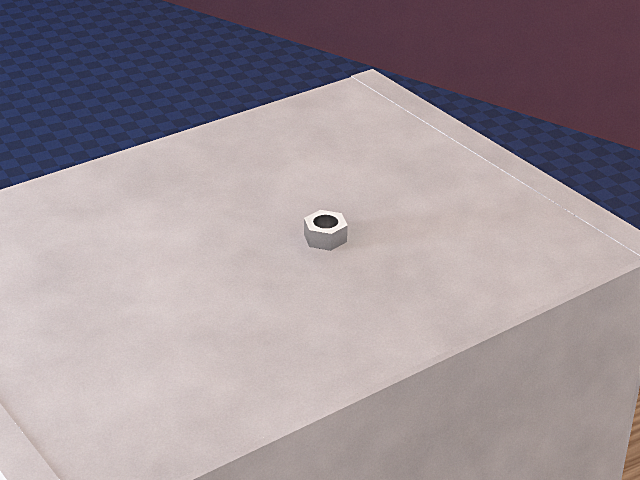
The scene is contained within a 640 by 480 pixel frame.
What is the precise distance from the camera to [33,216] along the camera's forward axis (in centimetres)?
65.7

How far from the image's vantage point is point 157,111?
341.9 cm

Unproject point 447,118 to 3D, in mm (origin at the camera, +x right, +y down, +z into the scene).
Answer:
(73, -70, 748)

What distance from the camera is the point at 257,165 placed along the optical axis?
0.70 meters

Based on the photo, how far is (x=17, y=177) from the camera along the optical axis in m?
3.13

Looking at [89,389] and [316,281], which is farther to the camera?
[316,281]

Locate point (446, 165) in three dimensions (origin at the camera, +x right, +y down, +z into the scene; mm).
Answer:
(69, -40, 705)

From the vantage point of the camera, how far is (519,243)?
64.3cm

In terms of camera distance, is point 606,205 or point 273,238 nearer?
point 273,238

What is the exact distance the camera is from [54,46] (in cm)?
373.4

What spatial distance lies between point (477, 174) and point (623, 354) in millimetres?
123

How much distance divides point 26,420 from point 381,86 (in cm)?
33.8

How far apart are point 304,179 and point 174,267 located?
0.10m

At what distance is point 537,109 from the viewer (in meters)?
3.40

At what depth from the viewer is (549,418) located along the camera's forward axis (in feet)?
2.11

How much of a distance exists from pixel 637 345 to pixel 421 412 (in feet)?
0.48

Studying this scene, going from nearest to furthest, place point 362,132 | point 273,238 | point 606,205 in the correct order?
point 273,238
point 362,132
point 606,205
